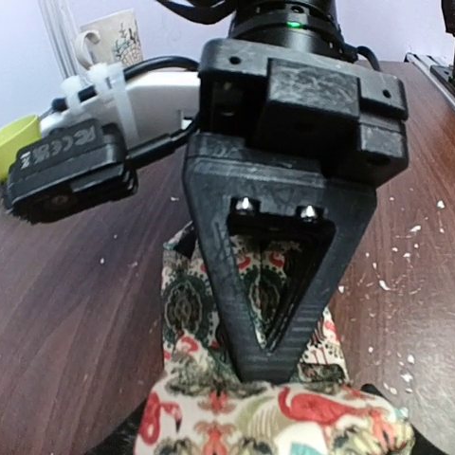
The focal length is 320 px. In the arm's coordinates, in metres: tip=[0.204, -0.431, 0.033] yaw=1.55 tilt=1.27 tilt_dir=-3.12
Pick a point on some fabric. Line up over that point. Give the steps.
Fabric: pixel (200, 411)
Where the gripper would land: (272, 419)
Gap right in the picture ≈ -0.010 m
Gap up in the picture ≈ -0.013 m, ignoring height (the point only appears above the landing spot because of the viewpoint)
Picture right, in the arm's axes = (cos(yaw), sin(yaw)) = (cos(1.55), sin(1.55)) = (0.021, 1.000)
Picture up, in the arm's axes = (-sin(yaw), cos(yaw)) = (-1.000, 0.021)
Move = gap right × picture right + gap up × picture up = -0.010 × (0.021, 1.000) + (-0.013) × (-1.000, 0.021) = (0.013, -0.010) m
Target = tip + move = (0.204, -0.431) + (0.013, -0.010) = (0.217, -0.441) m
Distance to move = √(0.013² + (-0.010)²) = 0.016 m
Already lined up (within 0.02 m)? 0.016 < 0.02, so yes
